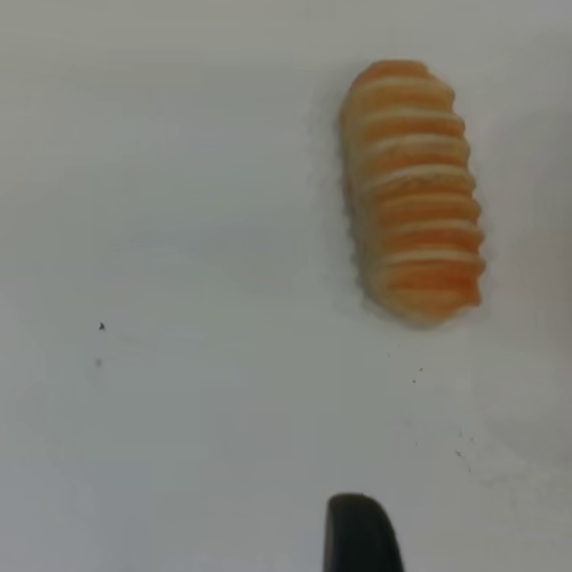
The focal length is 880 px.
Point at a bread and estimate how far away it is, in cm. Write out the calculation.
Location: (411, 188)
Edge pixels: (348, 202), (473, 181)
Size in the image = √((473 − 348)² + (202 − 181)²) = 127 px
Actual size ≈ 6.5 cm
Depth = focal length × actual size / size in the image = 880 × 6.5 / 127 = 45.0 cm
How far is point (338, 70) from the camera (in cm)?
51.7
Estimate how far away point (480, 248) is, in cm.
48.3
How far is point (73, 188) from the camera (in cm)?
49.1
